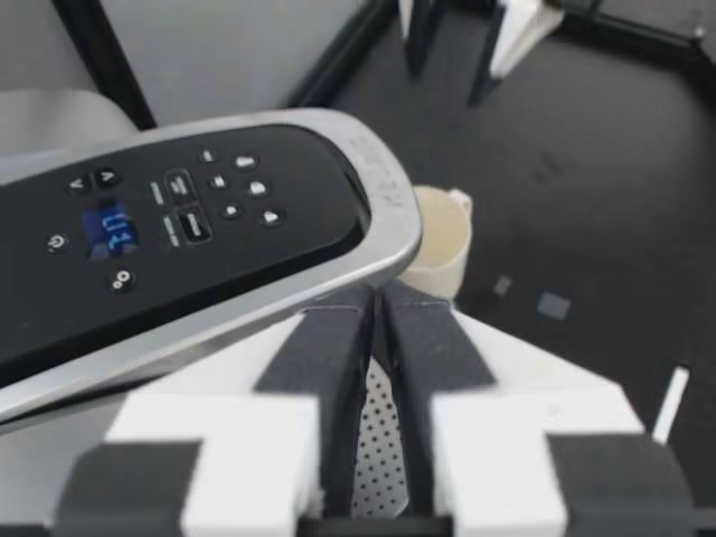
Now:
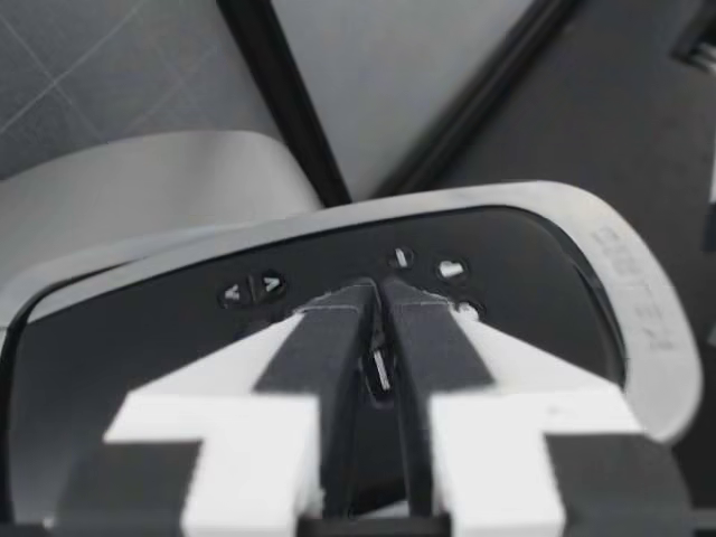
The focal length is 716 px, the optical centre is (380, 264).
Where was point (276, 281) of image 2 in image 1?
[111, 174]
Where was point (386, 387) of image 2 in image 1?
[196, 236]
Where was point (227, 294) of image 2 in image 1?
[72, 185]
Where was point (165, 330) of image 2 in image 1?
[20, 215]
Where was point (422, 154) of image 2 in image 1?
hidden
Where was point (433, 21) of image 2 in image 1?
[251, 38]
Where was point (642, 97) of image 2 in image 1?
[434, 104]
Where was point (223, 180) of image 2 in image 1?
[64, 124]
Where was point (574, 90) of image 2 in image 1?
[379, 100]
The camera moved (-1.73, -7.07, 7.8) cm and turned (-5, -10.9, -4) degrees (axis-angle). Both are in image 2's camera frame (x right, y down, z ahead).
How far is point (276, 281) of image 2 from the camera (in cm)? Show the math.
Same point in image 1: (111, 174)
Lens distortion: small
With the camera's turn undone = (111, 174) rotated by (5, 10.9, 4) degrees = (263, 102)
Disparity in y = 102 - 281 = -179 px
Pixels from centre = 102 - 264 = -162 px
Depth = (focal length * move down - pixels from centre * move ahead) / disparity = (716 * (-7.07) - (-162) * 7.8) / (-179) = (-5062.12 - (-1263.6)) / (-179) = -3798.52 / (-179) = 21.2 cm
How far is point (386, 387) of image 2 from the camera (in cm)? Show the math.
Same point in image 1: (196, 236)
Lens distortion: small
With the camera's turn undone = (196, 236) rotated by (5, 10.9, 4) degrees = (340, 167)
Disparity in y = 167 - 387 = -220 px
Pixels from centre = 167 - 264 = -97 px
Depth = (focal length * move down - pixels from centre * move ahead) / disparity = (716 * (-7.07) - (-97) * 7.8) / (-220) = (-5062.12 - (-756.6)) / (-220) = -4305.52 / (-220) = 19.6 cm
